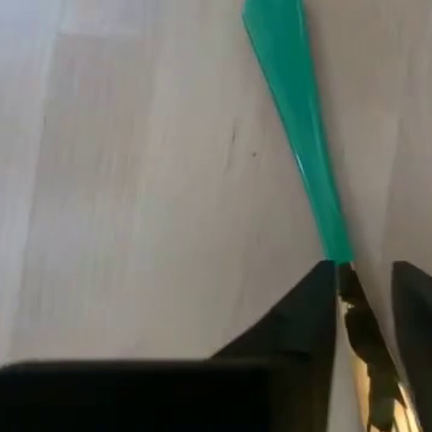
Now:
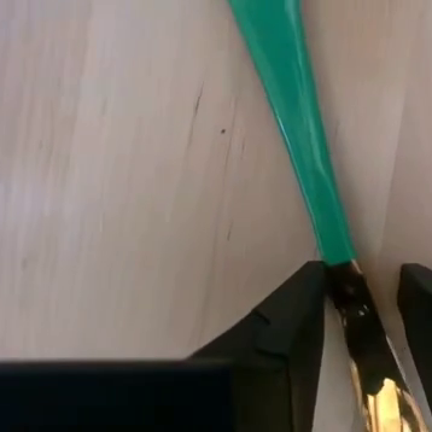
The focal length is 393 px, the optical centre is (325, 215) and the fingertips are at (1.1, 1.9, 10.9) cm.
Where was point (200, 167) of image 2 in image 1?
[237, 182]
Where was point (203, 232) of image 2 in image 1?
[239, 235]
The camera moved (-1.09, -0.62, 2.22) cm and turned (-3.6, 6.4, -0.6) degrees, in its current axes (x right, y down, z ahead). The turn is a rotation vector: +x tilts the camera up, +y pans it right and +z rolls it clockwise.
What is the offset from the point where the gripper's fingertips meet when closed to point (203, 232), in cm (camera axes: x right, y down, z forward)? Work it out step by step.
In image 1: (239, 235)
Lens distortion: small
Without the rotation = (239, 235) rotated by (3.6, -6.4, 0.6) degrees = (192, 209)
Disparity in y = 209 - 232 = -23 px
Pixels from centre = 209 - 215 = -6 px
Depth = (focal length * move down - pixels from centre * move ahead) / disparity = (393 * (-0.62) - (-6) * 2.22) / (-23) = (-243.66 - (-13.32)) / (-23) = -230.34 / (-23) = 10.0 cm
Right of the camera = (x - centre x) * depth / focal length = (203 - 325) * 10.0 / 393 = -3.1 cm
Down from the camera = (y - centre y) * depth / focal length = (232 - 215) * 10.0 / 393 = 0.4 cm
Offset = (right, down, depth) - fingertips = (-3.1, 0.4, 10.0) - (1.1, 1.9, 10.9) = (-4.2, -1.5, -0.9) cm
Is that point where the fingertips would close? maybe
